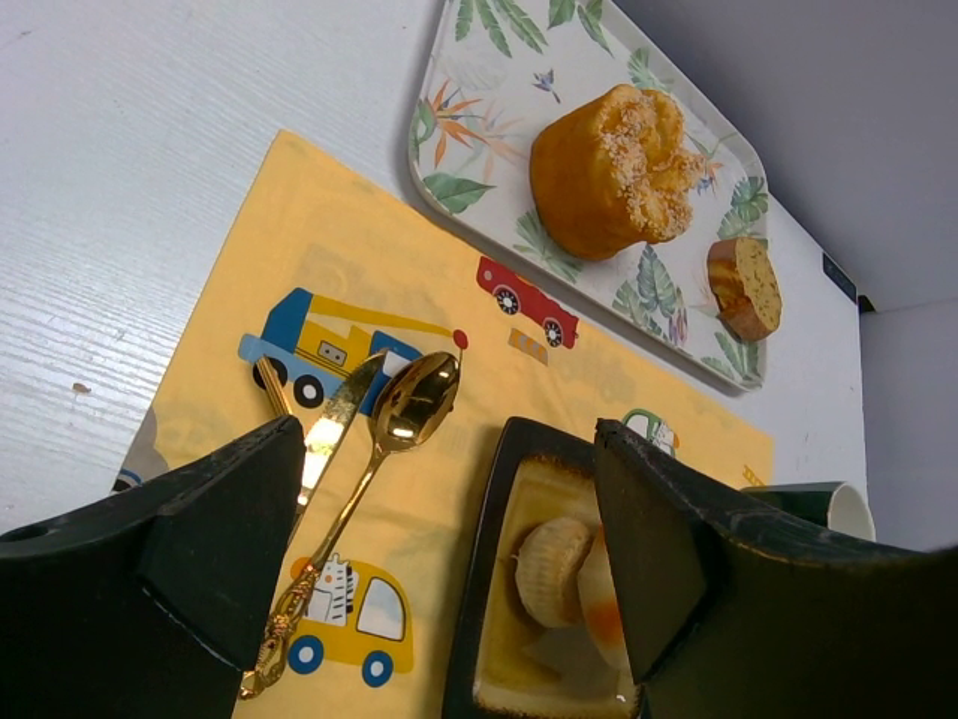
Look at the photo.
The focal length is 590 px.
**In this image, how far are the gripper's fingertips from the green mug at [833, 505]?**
41.4 centimetres

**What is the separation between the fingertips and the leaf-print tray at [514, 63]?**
41.5 centimetres

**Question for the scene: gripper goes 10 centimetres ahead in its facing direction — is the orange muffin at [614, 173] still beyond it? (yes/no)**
Yes

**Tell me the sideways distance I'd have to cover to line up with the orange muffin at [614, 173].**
Right by 10.2 centimetres

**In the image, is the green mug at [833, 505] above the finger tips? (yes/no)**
No

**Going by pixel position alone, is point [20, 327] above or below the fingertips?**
Above

